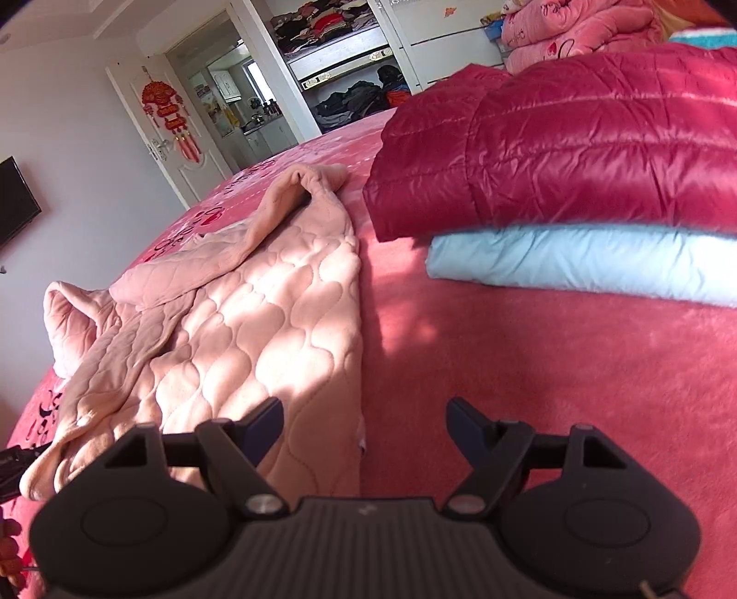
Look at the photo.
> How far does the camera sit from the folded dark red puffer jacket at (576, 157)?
Close to 132 mm.
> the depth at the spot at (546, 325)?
Somewhere near 178 mm.
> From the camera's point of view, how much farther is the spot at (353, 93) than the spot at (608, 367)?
by 1946 mm
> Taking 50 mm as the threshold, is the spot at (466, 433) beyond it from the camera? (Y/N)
Y
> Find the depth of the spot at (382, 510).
Its depth is about 55 mm.
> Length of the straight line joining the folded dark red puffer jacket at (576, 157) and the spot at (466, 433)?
139 mm or so.
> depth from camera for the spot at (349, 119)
It's about 2091 mm away.
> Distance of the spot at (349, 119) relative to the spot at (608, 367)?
Approximately 2435 mm.
